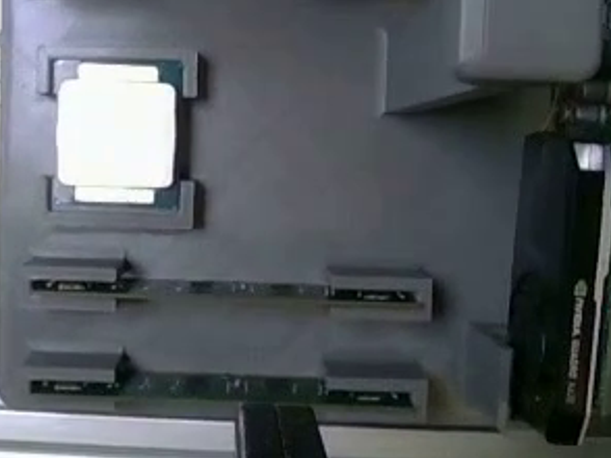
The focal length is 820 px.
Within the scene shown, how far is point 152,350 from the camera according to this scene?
30.9 centimetres

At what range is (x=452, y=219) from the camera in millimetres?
313

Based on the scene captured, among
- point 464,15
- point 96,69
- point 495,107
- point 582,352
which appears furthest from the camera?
point 495,107

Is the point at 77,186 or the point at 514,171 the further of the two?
the point at 514,171

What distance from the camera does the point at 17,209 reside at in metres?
0.301

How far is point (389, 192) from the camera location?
12.22 inches

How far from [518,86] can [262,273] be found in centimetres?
14.7

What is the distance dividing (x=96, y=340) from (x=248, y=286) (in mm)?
62

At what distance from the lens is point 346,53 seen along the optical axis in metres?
0.305

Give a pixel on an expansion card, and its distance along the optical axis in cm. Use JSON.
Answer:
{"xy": [572, 300], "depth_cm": 24.5}

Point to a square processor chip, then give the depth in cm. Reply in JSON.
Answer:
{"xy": [117, 134], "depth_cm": 28.7}

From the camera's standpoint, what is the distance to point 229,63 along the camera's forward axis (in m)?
0.302

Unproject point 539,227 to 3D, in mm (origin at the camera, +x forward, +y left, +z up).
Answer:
(265, -72, 1)

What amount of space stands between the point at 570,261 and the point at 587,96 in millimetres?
48

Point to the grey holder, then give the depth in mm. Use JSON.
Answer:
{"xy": [337, 196], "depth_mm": 309}

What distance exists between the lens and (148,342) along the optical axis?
0.308 meters

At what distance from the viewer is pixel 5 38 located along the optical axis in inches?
11.62

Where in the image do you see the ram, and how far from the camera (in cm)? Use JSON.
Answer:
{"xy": [223, 379], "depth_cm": 30.7}

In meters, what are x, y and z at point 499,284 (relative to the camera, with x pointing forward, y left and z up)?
(0.316, -0.072, -0.020)

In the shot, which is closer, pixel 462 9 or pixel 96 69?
pixel 462 9

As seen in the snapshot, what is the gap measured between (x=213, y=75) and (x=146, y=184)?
0.048 metres
